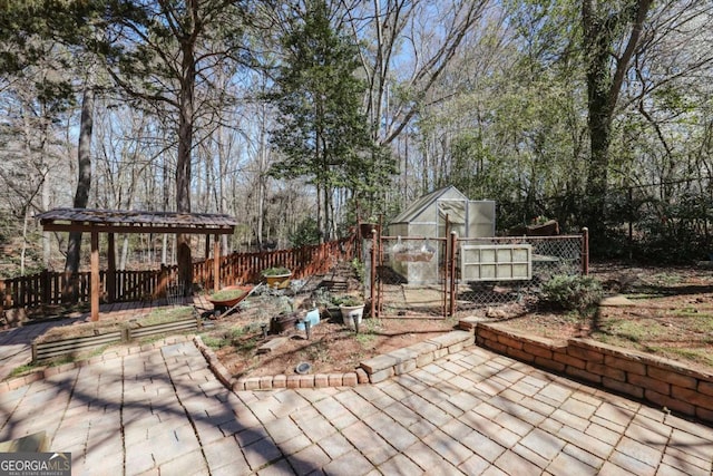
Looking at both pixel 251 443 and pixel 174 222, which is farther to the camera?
pixel 174 222

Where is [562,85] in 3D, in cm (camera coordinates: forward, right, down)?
(838, 602, -447)

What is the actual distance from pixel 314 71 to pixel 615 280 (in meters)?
8.44

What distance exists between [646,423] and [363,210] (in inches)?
356

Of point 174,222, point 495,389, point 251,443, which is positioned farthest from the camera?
point 174,222

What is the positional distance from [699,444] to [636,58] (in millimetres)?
10401

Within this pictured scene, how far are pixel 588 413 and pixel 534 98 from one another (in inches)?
359

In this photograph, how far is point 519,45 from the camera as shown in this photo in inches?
404

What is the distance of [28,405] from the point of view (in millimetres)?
2758

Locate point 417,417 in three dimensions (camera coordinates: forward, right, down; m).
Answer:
(2.38, 0.51, 1.49)

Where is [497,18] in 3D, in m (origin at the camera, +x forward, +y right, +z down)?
(11.56, 5.70, -8.87)

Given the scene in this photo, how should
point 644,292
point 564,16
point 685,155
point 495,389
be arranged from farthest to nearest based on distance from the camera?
point 564,16 > point 685,155 > point 644,292 > point 495,389

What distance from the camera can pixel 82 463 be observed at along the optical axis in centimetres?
197

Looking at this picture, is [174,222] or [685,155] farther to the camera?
[685,155]

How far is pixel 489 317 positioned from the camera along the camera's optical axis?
4.33 meters

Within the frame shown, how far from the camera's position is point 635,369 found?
263 cm

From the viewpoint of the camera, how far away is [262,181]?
16.5 meters

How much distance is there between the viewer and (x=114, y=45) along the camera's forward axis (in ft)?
22.5

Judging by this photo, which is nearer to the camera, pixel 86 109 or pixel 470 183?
pixel 86 109

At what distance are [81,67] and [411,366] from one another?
31.8 ft

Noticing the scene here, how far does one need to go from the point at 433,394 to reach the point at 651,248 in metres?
7.99

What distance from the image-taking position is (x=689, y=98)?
730 cm

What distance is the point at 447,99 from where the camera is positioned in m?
12.9
